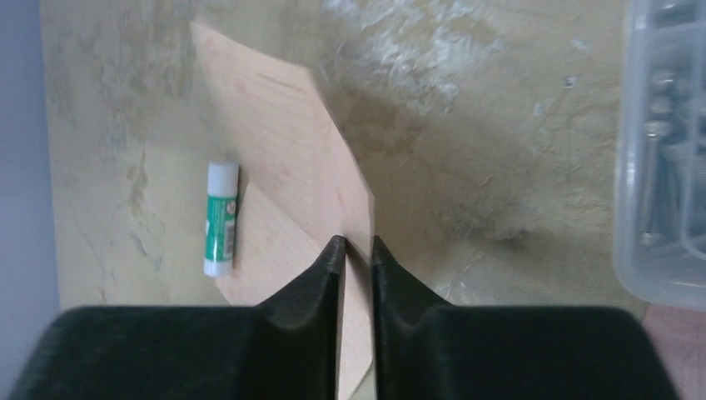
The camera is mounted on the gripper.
farther from lens, the spot at (155,247) or the spot at (261,215): the spot at (155,247)
farther from lens, the spot at (1,269) or the spot at (491,242): the spot at (1,269)
farther from lens, the spot at (688,302) or the spot at (438,164): the spot at (438,164)
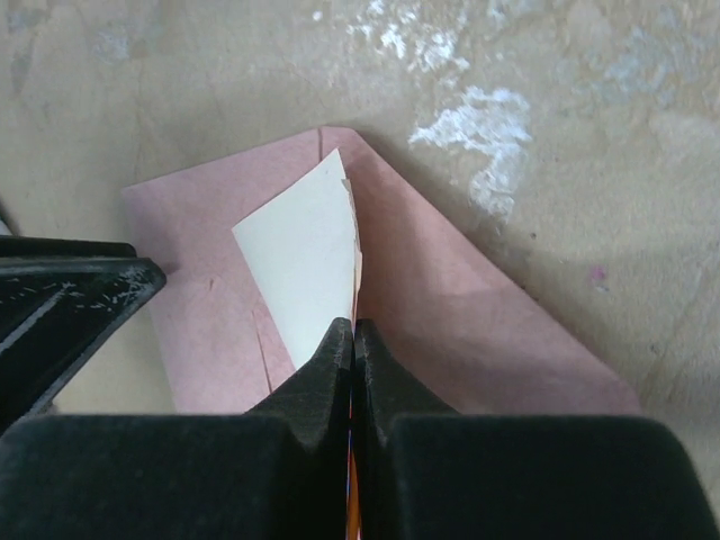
farther from lens, the spot at (713,388) or the spot at (353,237): the spot at (353,237)
farther from lens, the spot at (26,115) or the spot at (297,131): the spot at (26,115)
farther from lens, the spot at (332,262) or the spot at (149,164): the spot at (149,164)
